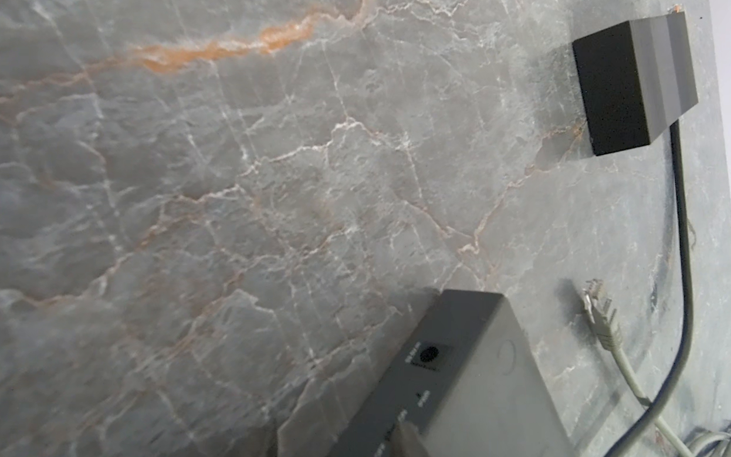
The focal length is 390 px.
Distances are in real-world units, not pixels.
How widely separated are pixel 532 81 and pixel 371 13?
0.112 meters

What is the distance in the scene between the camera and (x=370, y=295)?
12.9 cm

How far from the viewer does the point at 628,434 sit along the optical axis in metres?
0.241

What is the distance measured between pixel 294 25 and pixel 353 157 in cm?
4.1

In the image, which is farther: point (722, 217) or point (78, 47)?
point (722, 217)

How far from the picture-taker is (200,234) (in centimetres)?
9.3

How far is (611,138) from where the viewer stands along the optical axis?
251 mm

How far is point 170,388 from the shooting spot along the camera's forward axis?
3.42 inches

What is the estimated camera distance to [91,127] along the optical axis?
79 mm

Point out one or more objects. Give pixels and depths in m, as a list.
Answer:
- switch (487, 414): 0.119 m

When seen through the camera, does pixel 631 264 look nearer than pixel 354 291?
No

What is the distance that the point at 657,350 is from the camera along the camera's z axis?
31.8 centimetres

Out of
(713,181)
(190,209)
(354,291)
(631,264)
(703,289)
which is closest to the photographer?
(190,209)

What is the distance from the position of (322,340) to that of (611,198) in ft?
0.776

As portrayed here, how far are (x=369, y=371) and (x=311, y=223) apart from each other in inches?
1.90

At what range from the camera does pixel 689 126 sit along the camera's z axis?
43.4cm

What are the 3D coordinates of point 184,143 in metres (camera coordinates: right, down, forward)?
(-0.044, -0.019, 0.092)

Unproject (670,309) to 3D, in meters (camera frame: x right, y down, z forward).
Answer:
(0.244, 0.061, 0.347)
